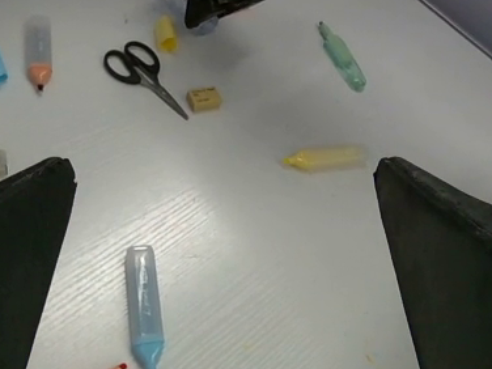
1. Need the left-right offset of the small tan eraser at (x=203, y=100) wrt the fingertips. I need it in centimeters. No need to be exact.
Maybe 4 centimeters left.
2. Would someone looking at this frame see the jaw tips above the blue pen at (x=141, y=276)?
Yes.
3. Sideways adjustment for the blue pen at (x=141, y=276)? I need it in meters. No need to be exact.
Looks like 0.07 meters left.
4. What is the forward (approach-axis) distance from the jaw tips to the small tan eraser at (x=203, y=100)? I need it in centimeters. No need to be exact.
Around 27 centimeters to go.
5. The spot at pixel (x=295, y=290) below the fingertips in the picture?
Yes.
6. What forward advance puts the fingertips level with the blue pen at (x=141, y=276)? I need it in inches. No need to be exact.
3 inches or so.
